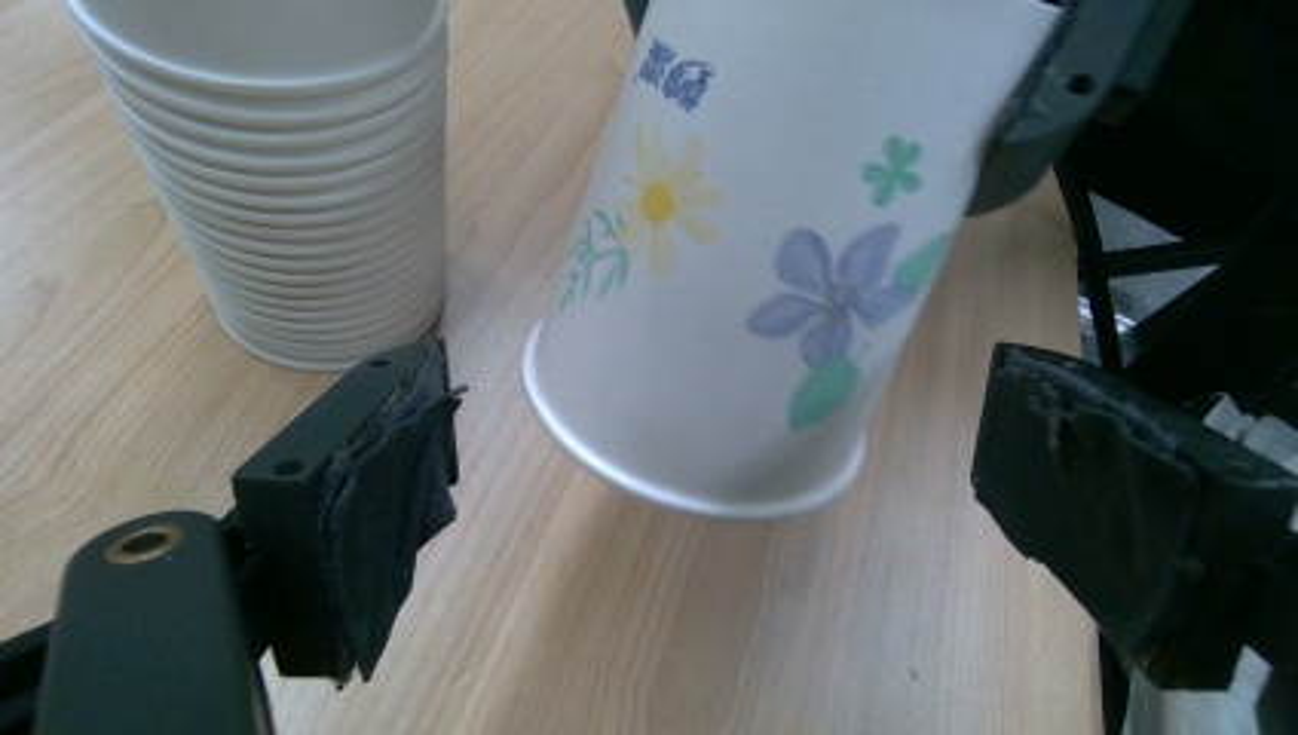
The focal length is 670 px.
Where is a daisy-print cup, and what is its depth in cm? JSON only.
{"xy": [803, 117], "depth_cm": 8.7}
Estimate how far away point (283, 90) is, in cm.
12.8
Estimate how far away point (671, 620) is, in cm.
18.9
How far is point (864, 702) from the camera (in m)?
0.190
